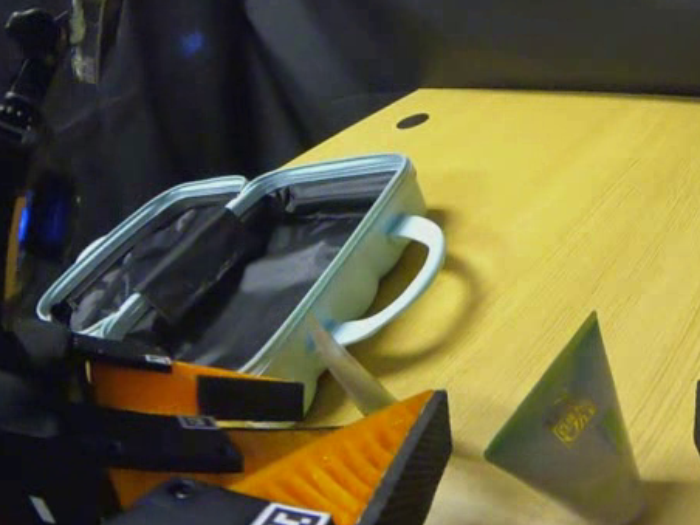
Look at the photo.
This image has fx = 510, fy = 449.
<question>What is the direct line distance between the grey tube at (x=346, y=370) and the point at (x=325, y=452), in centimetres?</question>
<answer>11.7 cm</answer>
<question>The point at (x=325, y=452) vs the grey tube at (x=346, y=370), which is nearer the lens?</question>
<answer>the point at (x=325, y=452)</answer>
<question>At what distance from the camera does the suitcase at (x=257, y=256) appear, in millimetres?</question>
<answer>568 mm</answer>
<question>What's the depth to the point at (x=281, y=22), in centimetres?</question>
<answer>92.6 cm</answer>
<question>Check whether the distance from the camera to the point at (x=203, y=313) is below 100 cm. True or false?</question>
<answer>true</answer>
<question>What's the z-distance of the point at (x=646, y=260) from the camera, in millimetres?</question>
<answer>325 mm</answer>
